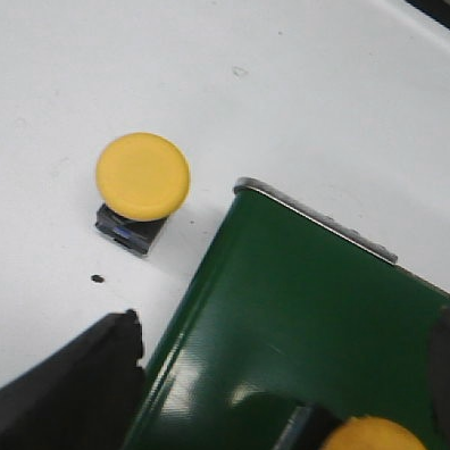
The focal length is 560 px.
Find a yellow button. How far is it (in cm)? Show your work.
Position in the image: (142, 171)
Edges: (97, 177), (189, 177)
Apparent size = 189 − 97 = 92 px
Actual size ≈ 3.7 cm
Depth = focal length × actual size / apparent size = 560 × 3.7 / 92 = 22.5 cm
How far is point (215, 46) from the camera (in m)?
0.34
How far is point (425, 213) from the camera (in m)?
0.35
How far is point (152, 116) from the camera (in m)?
0.32
